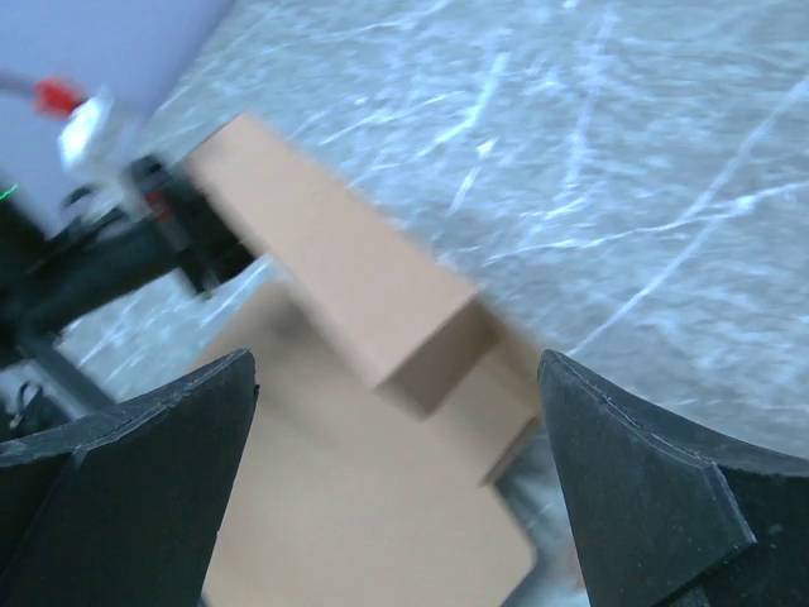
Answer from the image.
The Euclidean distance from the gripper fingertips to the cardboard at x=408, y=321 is 8 centimeters.
